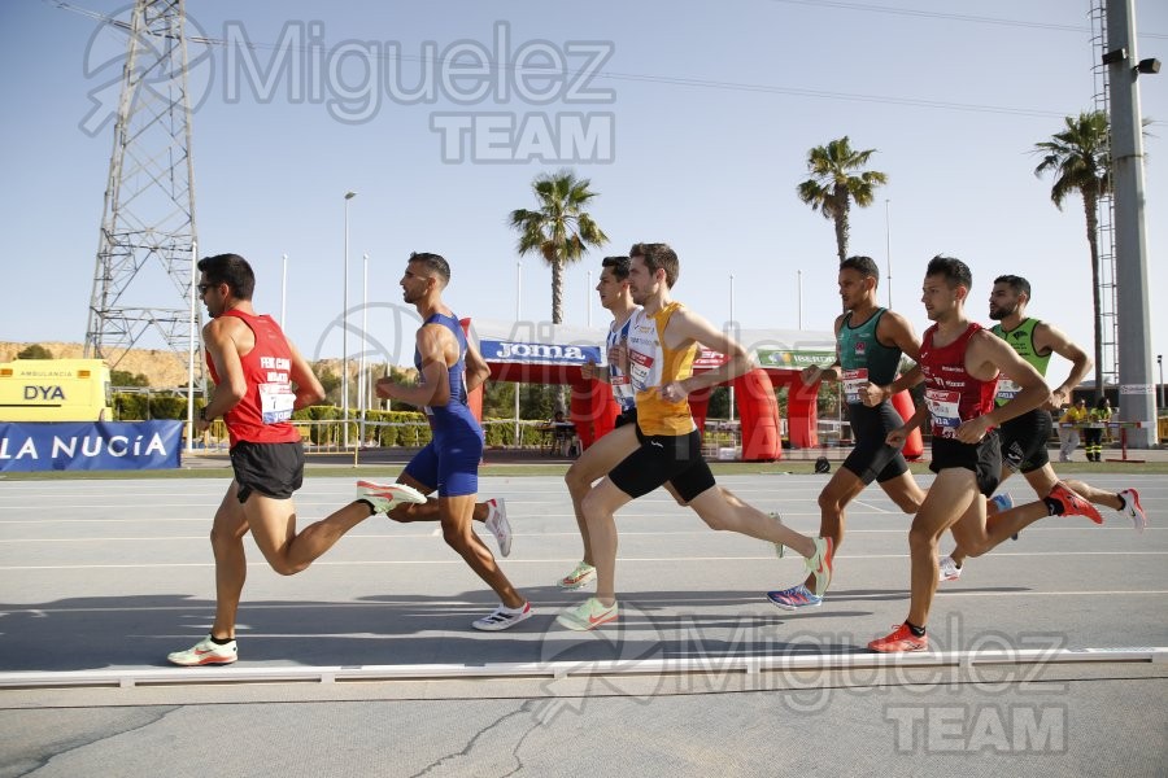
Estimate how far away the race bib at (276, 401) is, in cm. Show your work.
Endpoints: (275, 383), (275, 424)
Real span ≈ 21.1 cm
Apparent span = 424 - 383 = 41 px
Focal length ≈ 830 px
Depth = focal length · real span / apparent span = 830 · 21.1 / 41 = 427.1 cm
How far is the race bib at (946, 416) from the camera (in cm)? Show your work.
Endpoints: (944, 390), (944, 437)
Real span ≈ 26.4 cm
Apparent span = 437 - 390 = 47 px
Depth = focal length · real span / apparent span = 830 · 26.4 / 47 = 466.2 cm
